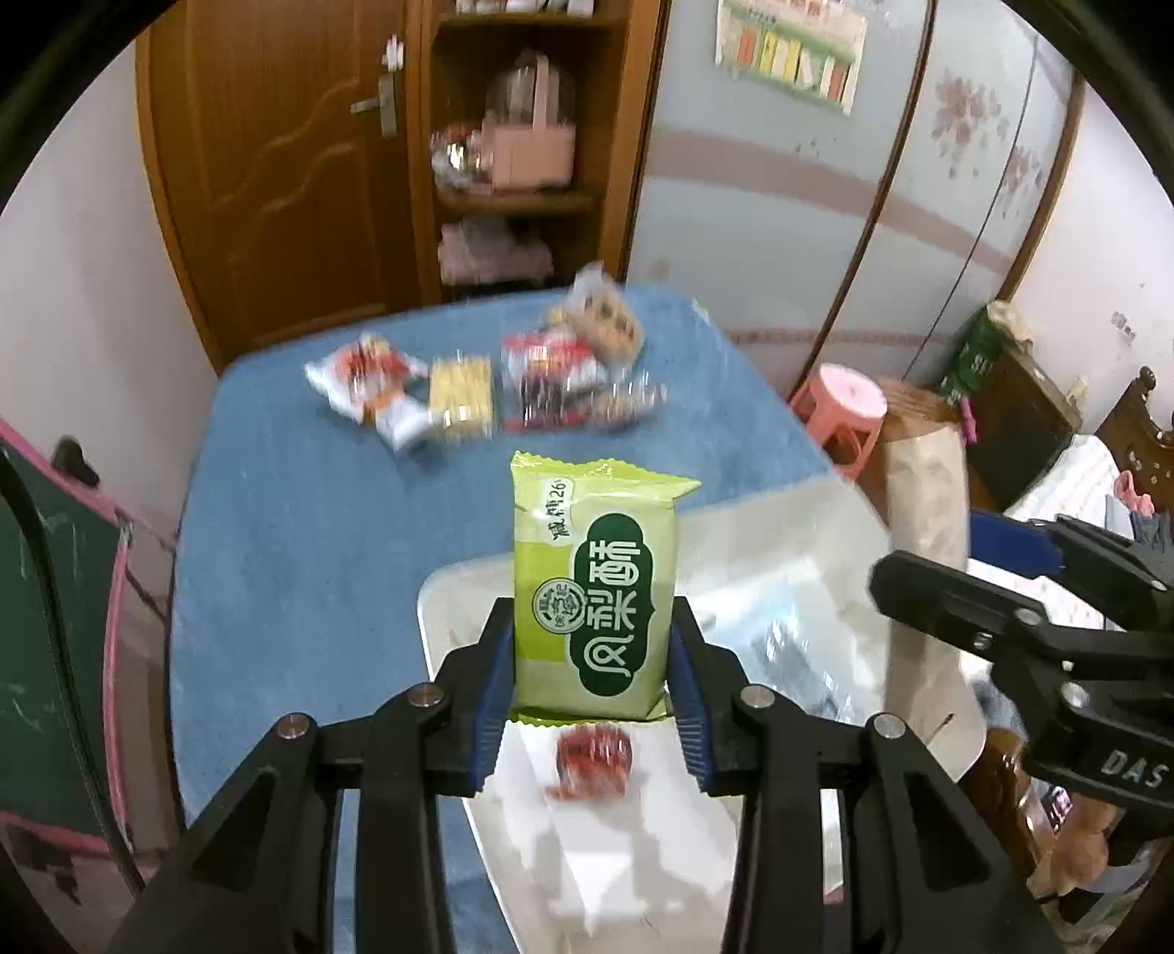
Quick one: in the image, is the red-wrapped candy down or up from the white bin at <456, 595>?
down
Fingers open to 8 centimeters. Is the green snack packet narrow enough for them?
yes
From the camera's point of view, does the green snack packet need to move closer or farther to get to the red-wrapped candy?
farther
